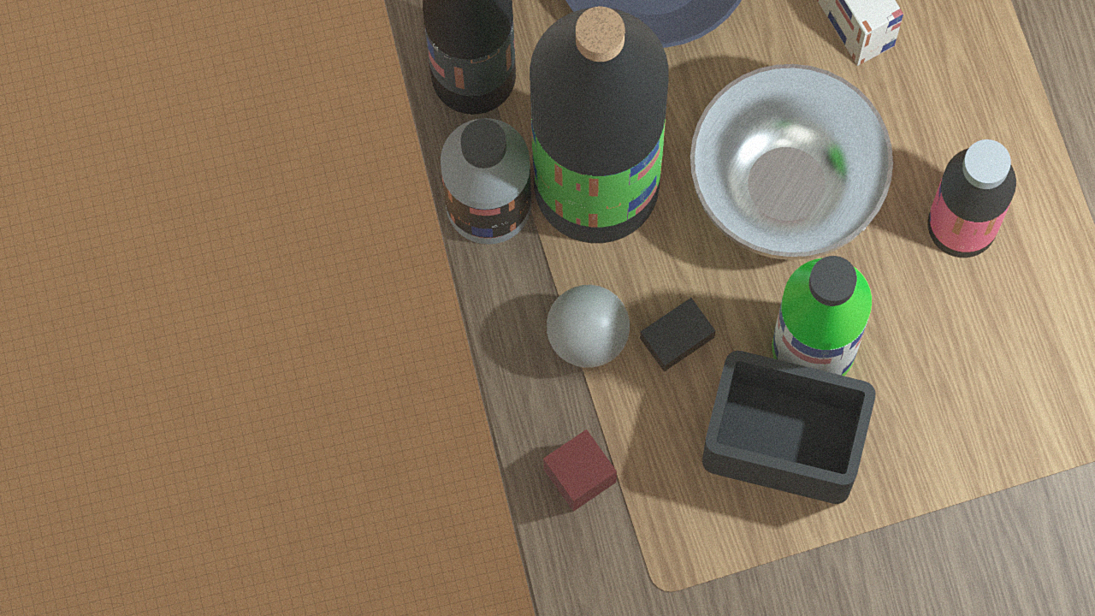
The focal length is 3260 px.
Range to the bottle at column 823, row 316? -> 2.10 metres
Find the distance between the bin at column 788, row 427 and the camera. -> 2.23 metres
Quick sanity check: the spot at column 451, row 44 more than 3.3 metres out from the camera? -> nope
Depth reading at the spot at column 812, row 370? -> 2.18 metres
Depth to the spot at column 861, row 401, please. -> 2.20 metres
